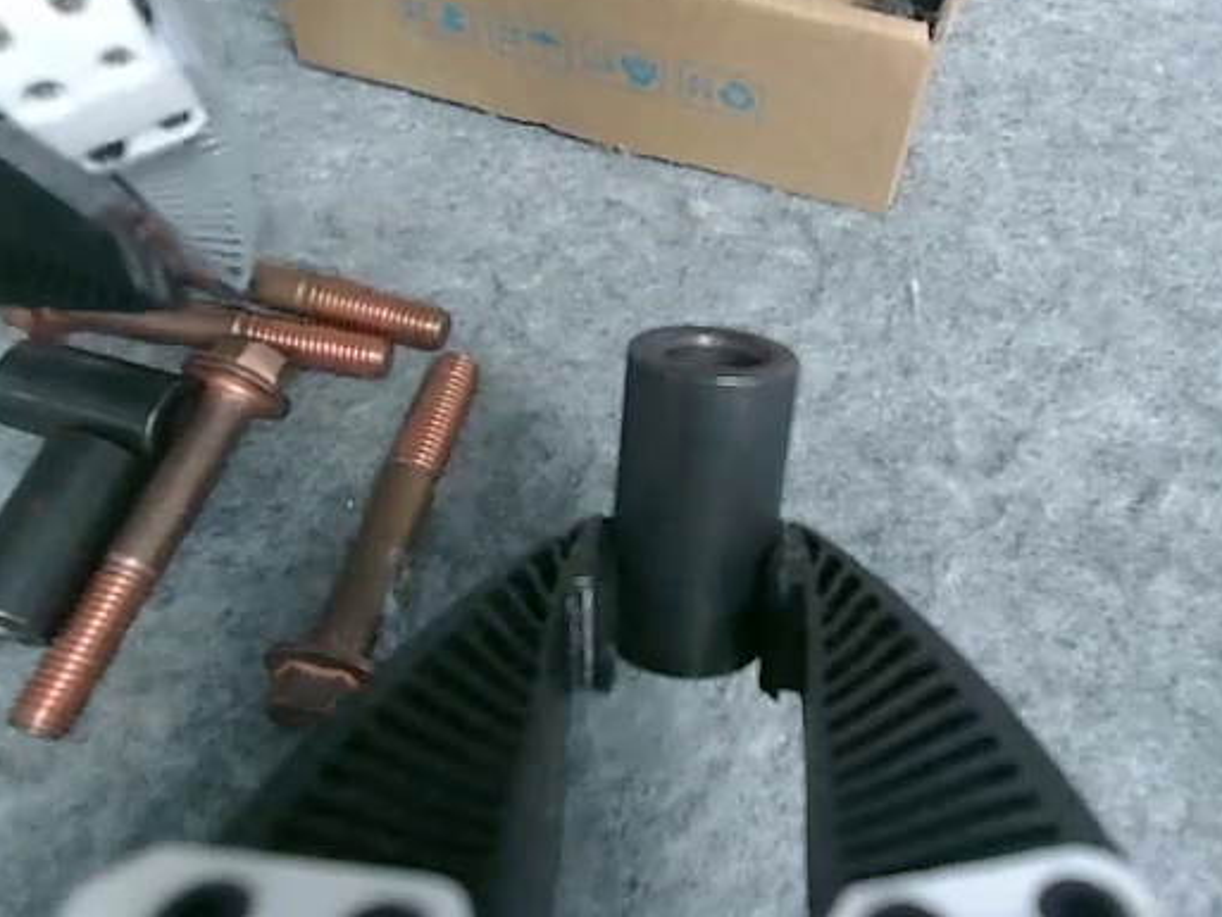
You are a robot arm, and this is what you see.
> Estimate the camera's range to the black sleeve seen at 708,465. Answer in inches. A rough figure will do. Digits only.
4
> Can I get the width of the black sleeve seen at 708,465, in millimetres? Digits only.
17
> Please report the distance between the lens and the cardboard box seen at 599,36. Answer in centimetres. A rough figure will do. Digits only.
23
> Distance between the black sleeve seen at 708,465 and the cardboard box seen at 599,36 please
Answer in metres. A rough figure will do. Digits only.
0.15
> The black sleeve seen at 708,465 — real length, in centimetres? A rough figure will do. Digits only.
4
